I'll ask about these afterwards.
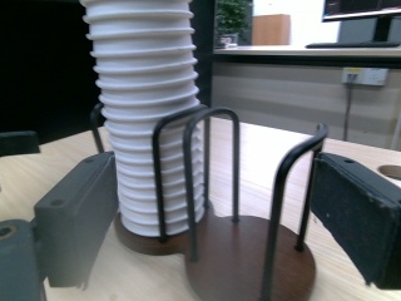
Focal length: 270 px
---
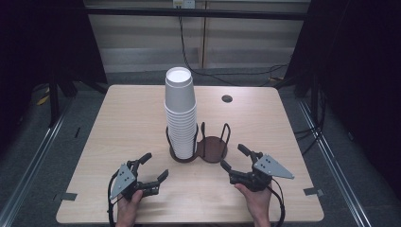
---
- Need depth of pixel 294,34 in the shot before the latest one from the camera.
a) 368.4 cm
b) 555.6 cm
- a
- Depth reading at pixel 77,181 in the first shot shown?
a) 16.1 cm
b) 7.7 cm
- b
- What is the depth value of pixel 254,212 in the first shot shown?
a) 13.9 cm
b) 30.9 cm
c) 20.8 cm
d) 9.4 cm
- b
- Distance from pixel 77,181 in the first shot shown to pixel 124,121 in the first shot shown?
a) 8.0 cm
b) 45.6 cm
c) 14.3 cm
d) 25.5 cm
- c
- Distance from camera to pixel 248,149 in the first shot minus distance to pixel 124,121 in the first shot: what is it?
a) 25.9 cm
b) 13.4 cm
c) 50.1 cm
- a
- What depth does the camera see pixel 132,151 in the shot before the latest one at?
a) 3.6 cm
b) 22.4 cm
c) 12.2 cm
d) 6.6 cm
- b
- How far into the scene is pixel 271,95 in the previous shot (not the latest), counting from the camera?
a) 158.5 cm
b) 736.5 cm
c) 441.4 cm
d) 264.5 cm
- a
